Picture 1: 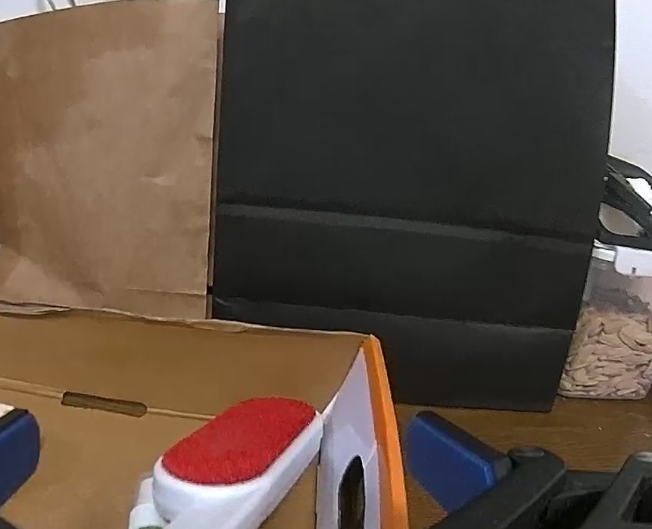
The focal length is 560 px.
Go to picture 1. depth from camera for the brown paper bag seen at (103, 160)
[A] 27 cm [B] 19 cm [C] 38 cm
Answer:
C
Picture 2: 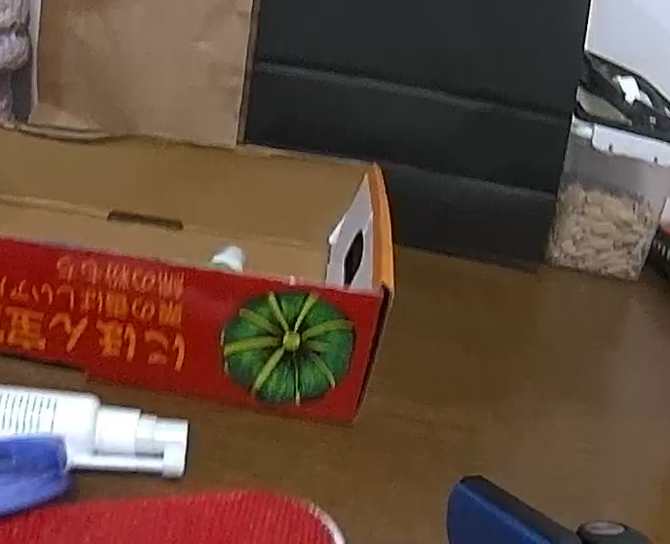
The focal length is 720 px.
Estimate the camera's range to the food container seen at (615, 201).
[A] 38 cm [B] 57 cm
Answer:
B
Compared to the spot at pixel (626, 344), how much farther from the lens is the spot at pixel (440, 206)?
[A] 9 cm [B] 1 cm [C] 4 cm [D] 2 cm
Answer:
A
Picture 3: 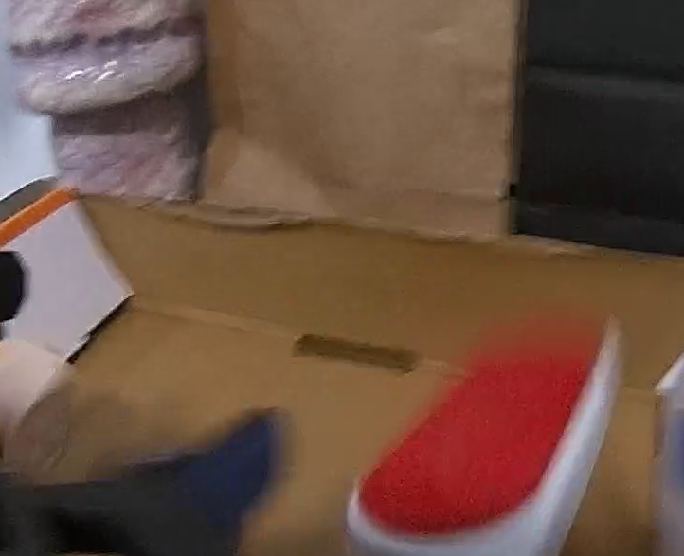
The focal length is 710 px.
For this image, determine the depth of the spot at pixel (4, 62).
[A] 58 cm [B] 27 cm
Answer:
A
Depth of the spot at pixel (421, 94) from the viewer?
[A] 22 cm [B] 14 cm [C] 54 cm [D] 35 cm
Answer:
D
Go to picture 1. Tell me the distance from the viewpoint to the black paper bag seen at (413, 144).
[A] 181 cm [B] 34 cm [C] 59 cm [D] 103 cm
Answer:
B
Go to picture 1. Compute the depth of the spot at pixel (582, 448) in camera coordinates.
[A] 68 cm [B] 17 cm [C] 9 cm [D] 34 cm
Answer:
D
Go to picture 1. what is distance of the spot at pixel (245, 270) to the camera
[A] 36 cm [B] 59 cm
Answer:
A
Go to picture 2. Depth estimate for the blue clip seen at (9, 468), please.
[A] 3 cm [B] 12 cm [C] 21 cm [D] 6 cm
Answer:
C
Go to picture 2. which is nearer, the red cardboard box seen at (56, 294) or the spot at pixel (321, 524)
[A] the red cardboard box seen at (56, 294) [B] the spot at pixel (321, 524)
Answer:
B
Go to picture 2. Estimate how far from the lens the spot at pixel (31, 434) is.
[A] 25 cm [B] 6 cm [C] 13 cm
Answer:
A
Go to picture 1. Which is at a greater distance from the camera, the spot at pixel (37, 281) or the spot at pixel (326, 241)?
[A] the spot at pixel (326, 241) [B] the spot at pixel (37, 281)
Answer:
B
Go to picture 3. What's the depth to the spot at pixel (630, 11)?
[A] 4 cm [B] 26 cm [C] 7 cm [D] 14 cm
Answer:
B
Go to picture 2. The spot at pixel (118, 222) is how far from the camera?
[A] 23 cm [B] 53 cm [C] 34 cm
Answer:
B
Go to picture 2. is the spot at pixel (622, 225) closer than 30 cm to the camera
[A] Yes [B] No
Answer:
B
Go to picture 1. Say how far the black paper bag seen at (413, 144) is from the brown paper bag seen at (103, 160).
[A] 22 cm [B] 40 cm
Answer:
A
